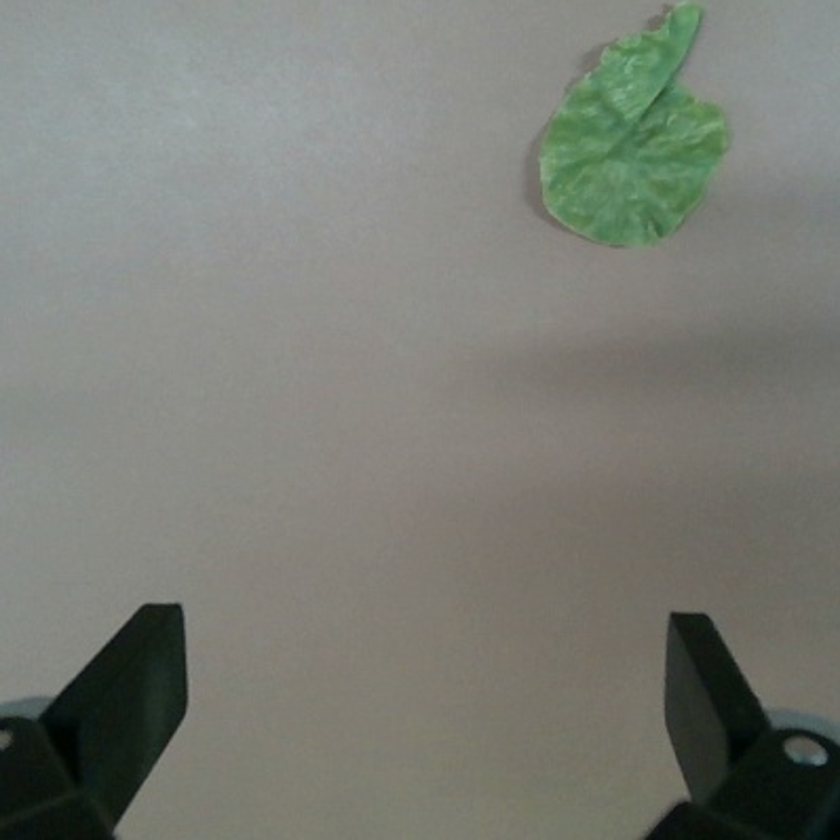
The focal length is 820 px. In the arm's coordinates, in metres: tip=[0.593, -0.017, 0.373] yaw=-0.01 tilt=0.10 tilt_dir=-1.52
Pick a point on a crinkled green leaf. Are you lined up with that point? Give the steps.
Crinkled green leaf: at (630, 153)
Spot straight below the gripper: (460, 333)
Offset right in the picture ~ 0.107 m
Offset up in the picture ~ 0.112 m
Picture right, in the arm's axes = (cos(yaw), sin(yaw)) = (cos(-0.01), sin(-0.01)) = (1.000, -0.010)
Picture up, in the arm's axes = (-sin(yaw), cos(yaw)) = (0.010, 1.000)
Move = offset right * picture right + offset up * picture up = 0.107 * (1.000, -0.010) + 0.112 * (0.010, 1.000) = (0.108, 0.111) m
Goal = tip + move = (0.593, -0.017) + (0.108, 0.111) = (0.701, 0.094) m
Length of the move = sqrt(0.108**2 + 0.111**2) = 0.155 m
Lined up (within 0.02 m)? 0.155 >= 0.02, so no
